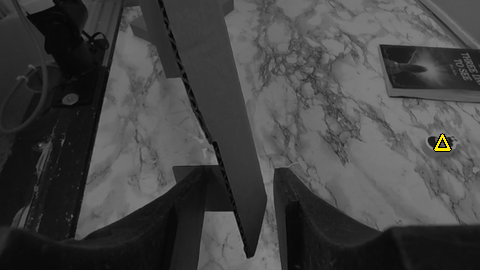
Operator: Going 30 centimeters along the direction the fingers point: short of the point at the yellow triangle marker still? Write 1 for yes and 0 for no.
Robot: 0
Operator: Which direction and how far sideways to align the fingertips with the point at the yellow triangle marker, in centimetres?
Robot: 28.7 centimeters right
